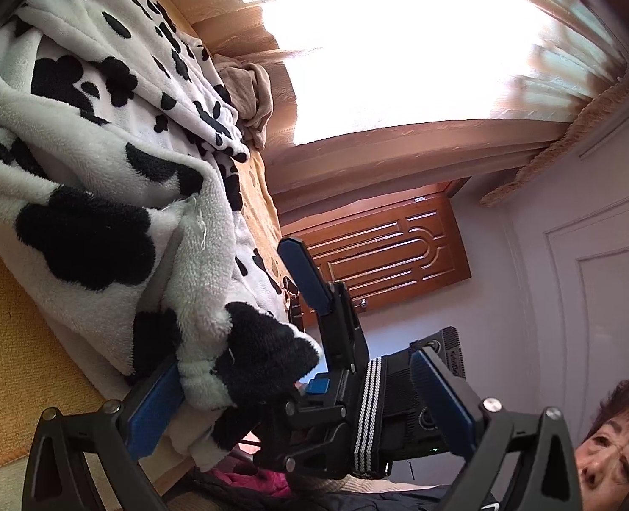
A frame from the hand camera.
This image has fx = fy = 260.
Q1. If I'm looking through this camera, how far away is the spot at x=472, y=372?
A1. 78.2 in

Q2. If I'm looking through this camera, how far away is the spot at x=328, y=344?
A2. 6.8 in

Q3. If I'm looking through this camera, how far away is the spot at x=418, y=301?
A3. 85.3 in

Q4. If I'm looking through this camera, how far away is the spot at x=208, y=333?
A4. 3.4 in

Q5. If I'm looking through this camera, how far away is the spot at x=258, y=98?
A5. 19.3 in

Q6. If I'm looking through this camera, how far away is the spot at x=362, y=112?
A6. 30.4 in

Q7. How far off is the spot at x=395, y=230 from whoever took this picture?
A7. 86.4 in

